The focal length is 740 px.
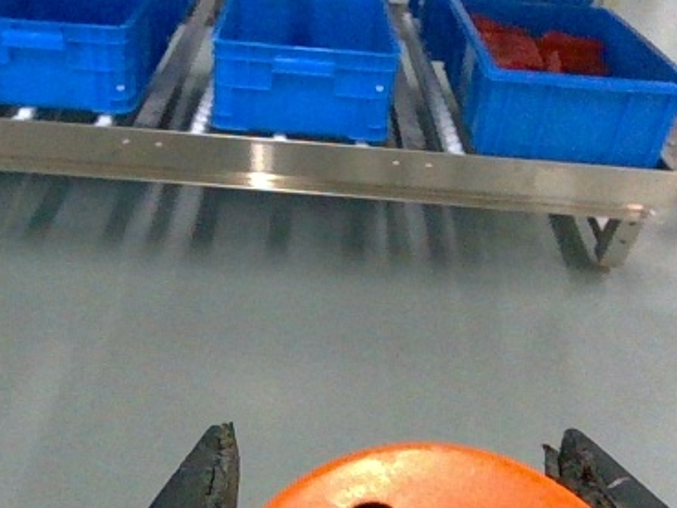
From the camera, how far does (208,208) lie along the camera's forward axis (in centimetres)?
173.9

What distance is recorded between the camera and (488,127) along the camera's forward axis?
133.8 cm

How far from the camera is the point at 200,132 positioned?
134.0 centimetres

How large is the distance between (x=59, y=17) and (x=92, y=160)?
0.559 meters

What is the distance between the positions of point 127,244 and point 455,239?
0.757 metres

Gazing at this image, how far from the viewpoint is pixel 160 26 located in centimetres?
155.6

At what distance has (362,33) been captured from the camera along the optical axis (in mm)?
1675

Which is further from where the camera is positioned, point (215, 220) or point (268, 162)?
point (215, 220)

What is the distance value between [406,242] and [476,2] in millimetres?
571

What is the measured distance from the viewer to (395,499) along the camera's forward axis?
7.1 centimetres

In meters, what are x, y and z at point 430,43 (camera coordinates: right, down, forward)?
(0.220, -0.514, 1.805)

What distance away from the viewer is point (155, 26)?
1.508 m

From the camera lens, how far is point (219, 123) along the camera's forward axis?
133.6 cm

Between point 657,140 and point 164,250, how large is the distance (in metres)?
1.012

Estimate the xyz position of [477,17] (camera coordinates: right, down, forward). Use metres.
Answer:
(0.315, -0.541, 1.698)

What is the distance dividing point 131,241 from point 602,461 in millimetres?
1596

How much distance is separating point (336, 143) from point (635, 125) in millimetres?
539

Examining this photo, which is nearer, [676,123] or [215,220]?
[676,123]

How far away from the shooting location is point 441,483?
0.236ft

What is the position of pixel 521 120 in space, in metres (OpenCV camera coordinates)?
(0.323, -0.238, 1.328)
